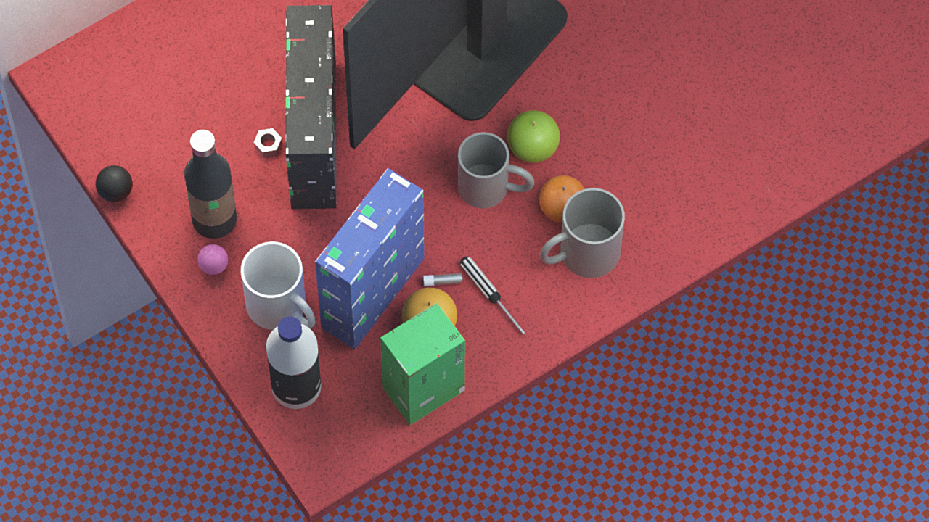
How far from the camera would you say the battery at (443, 279) is (meters)?
About 4.33m from the camera.
Depth to the bottle at (293, 364), please. In meters, please.
I'd say 4.14m.
How far is the ball at (114, 183) from where the picture was taken (meters)?
About 4.35m from the camera.
How much distance separates the camera from the box at (310, 106) (meters)?
About 4.26m from the camera.
Would you say the spot at pixel (616, 341) or the spot at pixel (416, 312) is farther from the camera?
The spot at pixel (616, 341), it's more distant.
